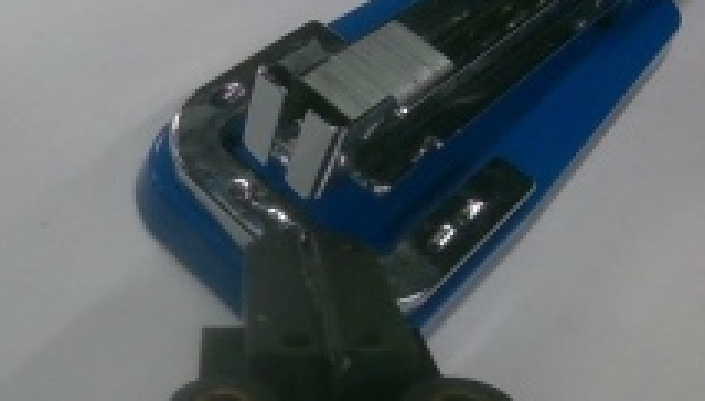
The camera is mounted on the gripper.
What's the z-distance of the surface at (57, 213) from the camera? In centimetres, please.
Approximately 12.0 centimetres
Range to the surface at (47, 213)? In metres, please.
Approximately 0.120 metres
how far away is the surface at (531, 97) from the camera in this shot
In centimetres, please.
Approximately 14.8 centimetres
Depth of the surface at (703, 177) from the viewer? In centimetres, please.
Approximately 17.1 centimetres
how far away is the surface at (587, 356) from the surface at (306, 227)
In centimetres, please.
Approximately 6.2 centimetres
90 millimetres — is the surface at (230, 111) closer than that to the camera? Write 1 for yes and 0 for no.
0
